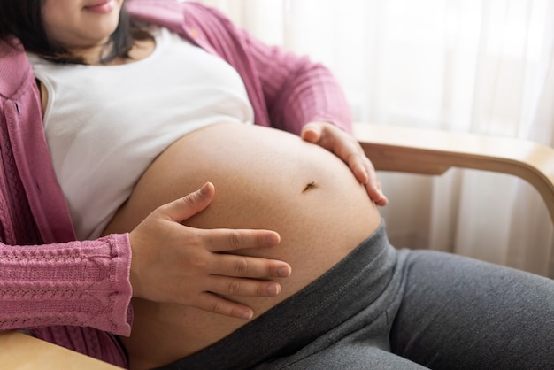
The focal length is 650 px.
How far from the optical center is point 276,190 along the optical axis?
1071mm

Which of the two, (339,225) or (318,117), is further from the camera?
(318,117)

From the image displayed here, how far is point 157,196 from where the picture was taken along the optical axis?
3.57 feet

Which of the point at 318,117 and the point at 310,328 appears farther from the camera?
the point at 318,117

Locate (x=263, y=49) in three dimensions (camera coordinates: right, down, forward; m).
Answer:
(-0.03, -0.31, 1.49)

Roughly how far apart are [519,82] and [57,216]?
102cm

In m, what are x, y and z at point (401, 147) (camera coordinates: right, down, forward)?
(0.25, -0.08, 1.32)

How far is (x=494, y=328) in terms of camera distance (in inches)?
41.4

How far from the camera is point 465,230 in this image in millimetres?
1641

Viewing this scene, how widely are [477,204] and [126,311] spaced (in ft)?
3.25

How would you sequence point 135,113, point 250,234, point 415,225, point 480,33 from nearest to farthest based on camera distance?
point 250,234 → point 135,113 → point 480,33 → point 415,225

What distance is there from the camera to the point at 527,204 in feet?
5.06

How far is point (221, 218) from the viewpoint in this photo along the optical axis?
104 cm

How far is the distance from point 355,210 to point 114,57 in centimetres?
56

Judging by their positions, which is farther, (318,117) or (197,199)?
(318,117)

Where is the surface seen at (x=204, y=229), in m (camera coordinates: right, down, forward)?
(-0.11, 0.07, 1.01)

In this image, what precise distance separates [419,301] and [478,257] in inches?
23.3

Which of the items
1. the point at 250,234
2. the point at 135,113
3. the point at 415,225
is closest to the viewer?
the point at 250,234

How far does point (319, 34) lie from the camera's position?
1.70 metres

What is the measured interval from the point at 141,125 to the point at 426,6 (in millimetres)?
762

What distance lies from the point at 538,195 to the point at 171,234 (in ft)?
3.12

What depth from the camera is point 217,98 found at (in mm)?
1275

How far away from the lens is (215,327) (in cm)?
103
